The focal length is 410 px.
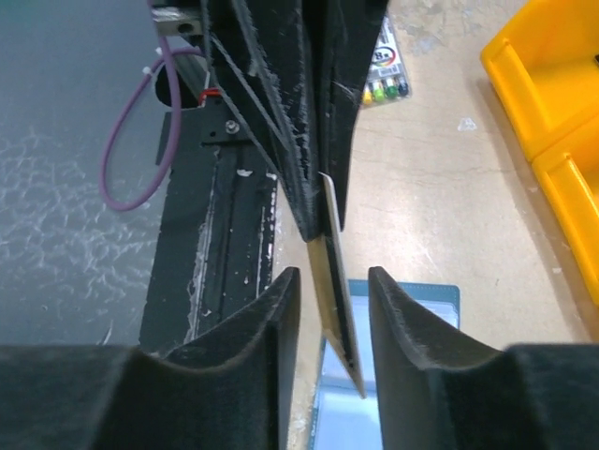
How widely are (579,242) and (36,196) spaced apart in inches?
19.91

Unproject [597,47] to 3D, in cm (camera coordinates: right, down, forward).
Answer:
(27.6, -16.5, 35.1)

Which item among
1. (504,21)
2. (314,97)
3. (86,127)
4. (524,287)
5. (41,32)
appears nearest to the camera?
(314,97)

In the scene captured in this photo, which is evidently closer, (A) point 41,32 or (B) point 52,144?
(B) point 52,144

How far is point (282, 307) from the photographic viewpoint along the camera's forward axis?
3.98 inches

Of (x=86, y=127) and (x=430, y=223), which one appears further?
(x=86, y=127)

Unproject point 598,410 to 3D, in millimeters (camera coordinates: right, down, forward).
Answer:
(23, 14, 28)

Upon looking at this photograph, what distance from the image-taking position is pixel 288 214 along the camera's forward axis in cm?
37.4

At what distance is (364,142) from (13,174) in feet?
1.255

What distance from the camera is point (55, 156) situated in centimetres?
46.6

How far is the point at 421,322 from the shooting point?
89mm

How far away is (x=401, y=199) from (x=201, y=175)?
19.4cm

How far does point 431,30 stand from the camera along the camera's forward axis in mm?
417

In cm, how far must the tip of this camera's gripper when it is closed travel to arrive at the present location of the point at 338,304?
1.2

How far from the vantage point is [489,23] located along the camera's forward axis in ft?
1.323

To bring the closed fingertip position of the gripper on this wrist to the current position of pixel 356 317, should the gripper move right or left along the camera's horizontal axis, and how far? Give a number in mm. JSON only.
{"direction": "right", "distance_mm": 32}

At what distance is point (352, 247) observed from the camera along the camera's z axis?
0.345 m

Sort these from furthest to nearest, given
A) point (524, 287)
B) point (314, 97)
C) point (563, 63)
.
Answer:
point (563, 63)
point (524, 287)
point (314, 97)

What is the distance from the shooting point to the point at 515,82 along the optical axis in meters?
0.323

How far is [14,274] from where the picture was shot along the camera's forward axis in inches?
16.34

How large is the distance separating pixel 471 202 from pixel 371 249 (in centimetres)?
9.4

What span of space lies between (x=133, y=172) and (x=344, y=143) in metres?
0.349

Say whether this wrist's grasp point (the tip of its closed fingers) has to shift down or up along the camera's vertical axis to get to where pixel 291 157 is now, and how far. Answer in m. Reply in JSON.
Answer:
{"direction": "up", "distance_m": 0.040}

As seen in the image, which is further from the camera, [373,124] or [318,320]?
[373,124]

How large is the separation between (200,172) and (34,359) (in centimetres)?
38.5

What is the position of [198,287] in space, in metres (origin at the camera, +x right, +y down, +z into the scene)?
(-0.086, 0.054, 0.359)

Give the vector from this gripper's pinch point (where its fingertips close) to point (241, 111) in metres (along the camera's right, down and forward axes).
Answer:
(-0.035, -0.062, 0.014)
